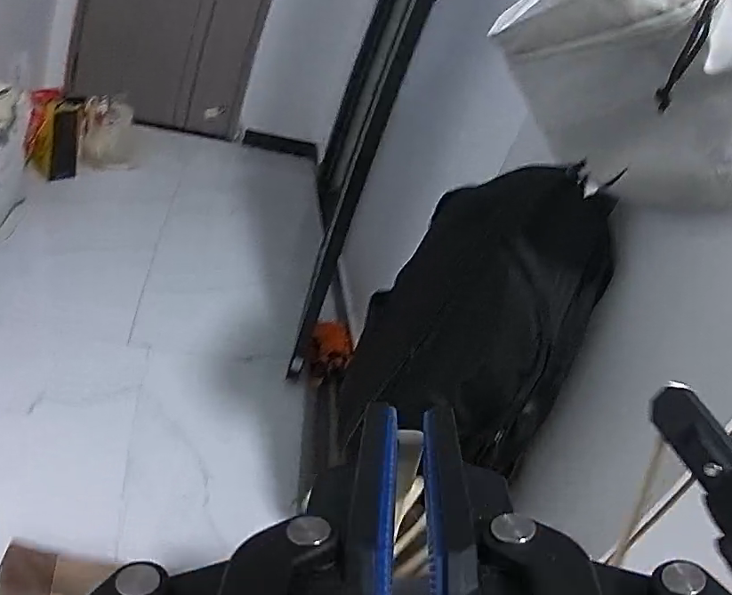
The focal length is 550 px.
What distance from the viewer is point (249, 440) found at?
3.535 ft

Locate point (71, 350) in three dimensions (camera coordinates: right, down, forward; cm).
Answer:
(-66.1, 12.0, 110.0)

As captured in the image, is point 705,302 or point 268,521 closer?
point 705,302

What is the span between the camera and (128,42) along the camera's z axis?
205.7 cm

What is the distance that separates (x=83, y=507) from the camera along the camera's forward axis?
2.694 feet

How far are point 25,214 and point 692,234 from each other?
1.679 meters

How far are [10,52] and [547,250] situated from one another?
1991mm

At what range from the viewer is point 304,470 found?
1.056m

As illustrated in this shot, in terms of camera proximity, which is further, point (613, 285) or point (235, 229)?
point (235, 229)

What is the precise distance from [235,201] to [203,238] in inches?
12.63

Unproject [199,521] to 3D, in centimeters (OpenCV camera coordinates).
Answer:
(-30.1, 39.7, 89.0)

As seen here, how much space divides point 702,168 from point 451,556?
381mm

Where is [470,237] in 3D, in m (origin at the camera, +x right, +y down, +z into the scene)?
(0.103, -0.060, 0.536)

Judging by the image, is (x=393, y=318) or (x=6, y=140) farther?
(x=6, y=140)

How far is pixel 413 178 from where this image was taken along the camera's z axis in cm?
117.9

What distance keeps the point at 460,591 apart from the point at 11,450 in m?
1.060

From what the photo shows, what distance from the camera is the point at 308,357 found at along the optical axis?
1249mm

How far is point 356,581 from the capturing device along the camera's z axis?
70 mm

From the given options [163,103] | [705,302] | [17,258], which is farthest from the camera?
[163,103]

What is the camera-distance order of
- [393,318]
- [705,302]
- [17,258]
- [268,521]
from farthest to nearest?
[17,258], [268,521], [393,318], [705,302]

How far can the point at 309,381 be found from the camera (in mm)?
1250

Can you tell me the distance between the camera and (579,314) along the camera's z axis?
49.2 centimetres

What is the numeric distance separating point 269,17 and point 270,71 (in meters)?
0.248
